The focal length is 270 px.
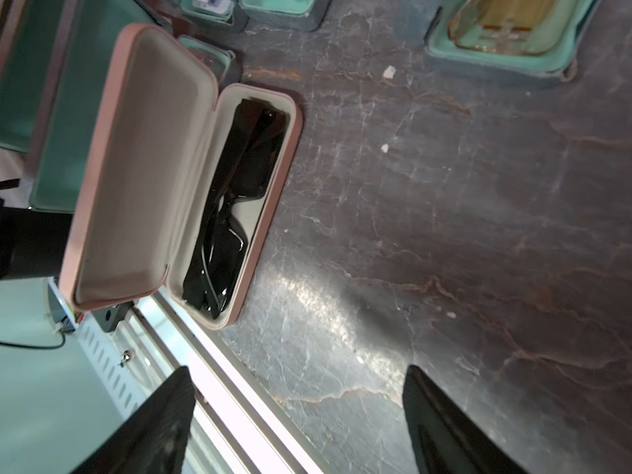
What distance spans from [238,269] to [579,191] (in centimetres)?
19.6

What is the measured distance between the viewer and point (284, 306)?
0.615ft

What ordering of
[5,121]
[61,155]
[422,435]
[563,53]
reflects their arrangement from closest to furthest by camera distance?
[422,435]
[563,53]
[61,155]
[5,121]

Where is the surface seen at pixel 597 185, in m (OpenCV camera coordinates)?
(0.128, -0.022, 0.132)

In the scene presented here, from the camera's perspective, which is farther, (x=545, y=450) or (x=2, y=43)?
(x=2, y=43)

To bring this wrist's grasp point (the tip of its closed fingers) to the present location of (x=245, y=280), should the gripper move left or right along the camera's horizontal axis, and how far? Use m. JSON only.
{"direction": "left", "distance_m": 0.046}

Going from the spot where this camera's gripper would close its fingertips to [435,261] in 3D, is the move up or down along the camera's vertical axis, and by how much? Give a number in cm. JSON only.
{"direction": "up", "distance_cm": 3.7}

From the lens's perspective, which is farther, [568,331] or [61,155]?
[61,155]

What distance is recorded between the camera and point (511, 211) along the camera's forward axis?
0.467 feet

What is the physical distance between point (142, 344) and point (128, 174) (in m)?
0.157

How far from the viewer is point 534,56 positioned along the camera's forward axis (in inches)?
5.11

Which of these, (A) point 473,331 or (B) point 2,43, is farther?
(B) point 2,43

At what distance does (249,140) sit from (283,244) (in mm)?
73

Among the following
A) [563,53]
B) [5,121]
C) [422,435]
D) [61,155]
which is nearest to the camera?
[422,435]

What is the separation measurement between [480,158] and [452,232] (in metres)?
0.039

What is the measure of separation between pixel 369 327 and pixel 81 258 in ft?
0.571

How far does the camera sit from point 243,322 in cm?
20.1

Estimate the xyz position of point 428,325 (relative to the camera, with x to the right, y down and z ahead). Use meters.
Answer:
(0.062, 0.046, 0.154)

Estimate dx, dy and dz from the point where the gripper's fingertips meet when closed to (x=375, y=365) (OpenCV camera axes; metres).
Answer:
(0.042, 0.022, 0.068)

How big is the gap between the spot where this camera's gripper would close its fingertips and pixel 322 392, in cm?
9.2

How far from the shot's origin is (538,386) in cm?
13.7

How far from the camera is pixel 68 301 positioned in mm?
146

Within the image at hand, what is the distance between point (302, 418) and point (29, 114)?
333 mm

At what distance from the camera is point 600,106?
0.133m

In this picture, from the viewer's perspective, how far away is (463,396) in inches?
5.80

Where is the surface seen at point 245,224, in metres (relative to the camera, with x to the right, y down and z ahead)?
(-0.055, -0.009, 0.202)

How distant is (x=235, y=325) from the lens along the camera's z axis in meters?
0.203
